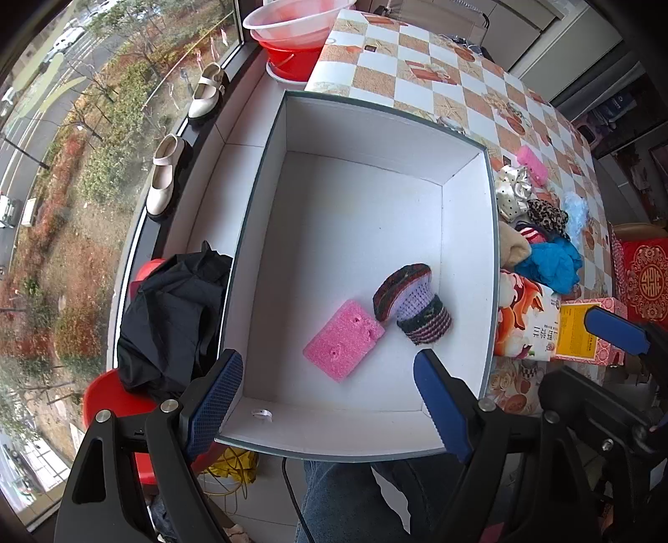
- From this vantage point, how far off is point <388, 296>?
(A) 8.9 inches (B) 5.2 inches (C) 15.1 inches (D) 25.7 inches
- A
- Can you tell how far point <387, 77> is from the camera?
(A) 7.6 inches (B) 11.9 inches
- B
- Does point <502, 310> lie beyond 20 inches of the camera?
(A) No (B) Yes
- A
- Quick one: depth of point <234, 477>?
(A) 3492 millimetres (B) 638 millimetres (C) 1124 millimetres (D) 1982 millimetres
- B
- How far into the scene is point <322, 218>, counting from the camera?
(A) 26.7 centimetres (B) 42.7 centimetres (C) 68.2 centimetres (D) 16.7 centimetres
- A
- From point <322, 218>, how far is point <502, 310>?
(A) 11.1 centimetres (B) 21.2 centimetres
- B
